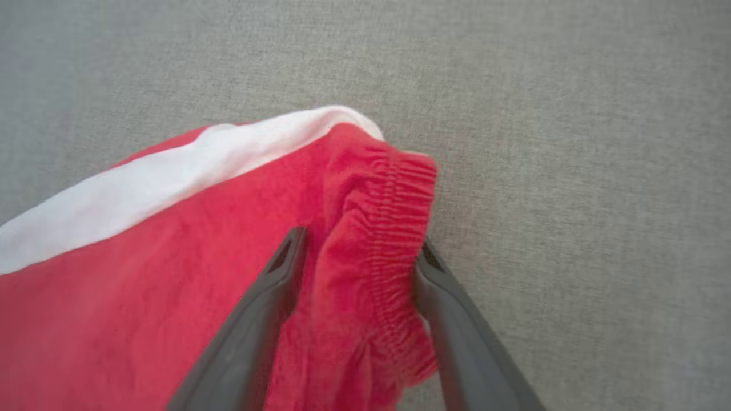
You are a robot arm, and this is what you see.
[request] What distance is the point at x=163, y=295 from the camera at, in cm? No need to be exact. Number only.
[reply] 13
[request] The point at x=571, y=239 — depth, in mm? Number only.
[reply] 109
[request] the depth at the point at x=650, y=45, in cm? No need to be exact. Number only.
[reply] 12
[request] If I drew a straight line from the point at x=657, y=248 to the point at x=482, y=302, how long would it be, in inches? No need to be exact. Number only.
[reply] 3
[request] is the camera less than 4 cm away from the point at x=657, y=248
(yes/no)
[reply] No.
